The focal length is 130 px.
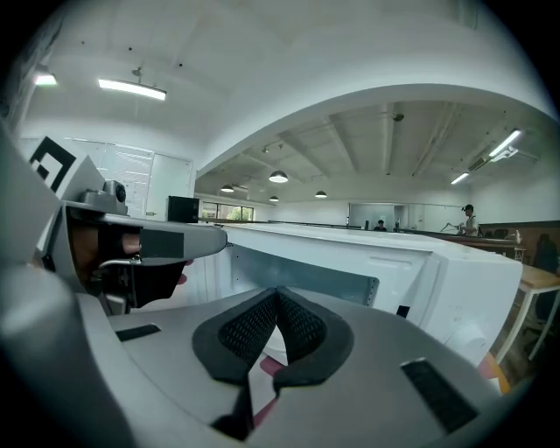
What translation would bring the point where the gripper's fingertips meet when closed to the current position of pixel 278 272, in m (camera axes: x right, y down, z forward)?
(0.008, 0.127, 0.351)

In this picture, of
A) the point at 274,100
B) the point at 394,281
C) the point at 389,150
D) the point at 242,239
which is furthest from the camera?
the point at 389,150

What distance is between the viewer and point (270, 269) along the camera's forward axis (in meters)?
0.446

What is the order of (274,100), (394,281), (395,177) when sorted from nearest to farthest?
(394,281), (274,100), (395,177)

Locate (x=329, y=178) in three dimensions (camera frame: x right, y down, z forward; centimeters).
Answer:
(220.7, -191.8, 536.2)

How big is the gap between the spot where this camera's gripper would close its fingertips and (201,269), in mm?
210

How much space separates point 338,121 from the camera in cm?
248.9

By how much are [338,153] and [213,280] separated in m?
4.856

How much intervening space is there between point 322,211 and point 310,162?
2.148m

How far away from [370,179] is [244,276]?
5.839 meters

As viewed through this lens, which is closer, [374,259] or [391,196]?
[374,259]

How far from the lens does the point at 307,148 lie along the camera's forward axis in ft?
12.635

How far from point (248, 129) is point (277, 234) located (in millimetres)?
1983

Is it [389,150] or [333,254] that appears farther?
[389,150]

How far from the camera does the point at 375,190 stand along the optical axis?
436.1 centimetres

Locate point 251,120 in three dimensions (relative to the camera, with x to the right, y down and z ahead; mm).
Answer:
(-382, -1458, 1599)

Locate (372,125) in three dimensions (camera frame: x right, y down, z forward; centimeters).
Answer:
(223.6, -230.8, 234.2)

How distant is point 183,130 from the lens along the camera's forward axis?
7.853ft

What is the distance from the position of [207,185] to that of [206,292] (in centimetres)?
503.0

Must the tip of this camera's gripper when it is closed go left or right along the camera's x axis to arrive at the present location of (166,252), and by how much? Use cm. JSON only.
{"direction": "left", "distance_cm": 6.9}

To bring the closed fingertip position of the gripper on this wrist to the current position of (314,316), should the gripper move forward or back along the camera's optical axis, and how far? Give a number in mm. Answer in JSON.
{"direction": "back", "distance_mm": 40}

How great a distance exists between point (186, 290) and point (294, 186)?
20.564 ft

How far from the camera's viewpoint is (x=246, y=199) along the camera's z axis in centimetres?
553.3

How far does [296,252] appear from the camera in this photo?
161 mm

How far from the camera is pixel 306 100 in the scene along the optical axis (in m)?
1.036

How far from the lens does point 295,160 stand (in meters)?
4.568

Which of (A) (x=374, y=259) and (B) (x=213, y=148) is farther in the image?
(B) (x=213, y=148)
